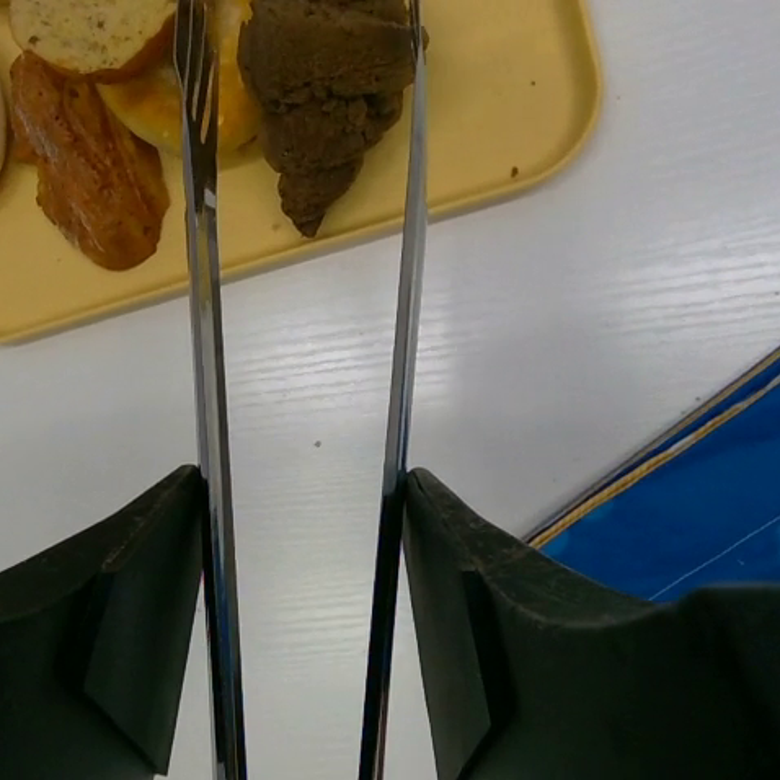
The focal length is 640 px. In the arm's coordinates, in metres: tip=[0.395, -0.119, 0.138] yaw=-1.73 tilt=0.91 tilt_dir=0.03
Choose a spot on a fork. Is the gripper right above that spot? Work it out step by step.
Fork: at (193, 23)
Spot straight below the gripper: (384, 437)
Offset right in the image ≈ -0.058 m
Offset up in the image ≈ 0.149 m
Image right, in the arm's axes = (cos(yaw), sin(yaw)) = (cos(-1.73), sin(-1.73)) = (-0.159, -0.987)
Image up, in the arm's axes = (-sin(yaw), cos(yaw)) = (0.987, -0.159)
Move = offset right × image right + offset up × image up = -0.058 × (-0.159, -0.987) + 0.149 × (0.987, -0.159) = (0.156, 0.034) m
New position = tip + move = (0.395, -0.119) + (0.156, 0.034) = (0.551, -0.085) m
Distance to move = √(0.156² + 0.034²) = 0.160 m
Lined up (within 0.02 m)? 0.160 ≥ 0.02, so no
